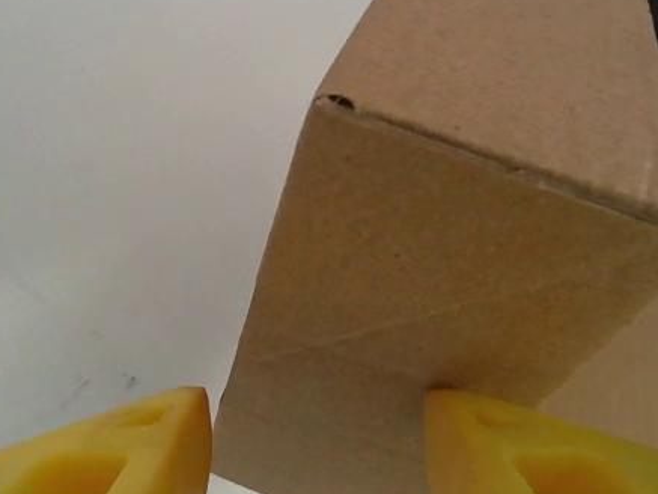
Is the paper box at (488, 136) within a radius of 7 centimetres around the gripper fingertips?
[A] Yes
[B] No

A

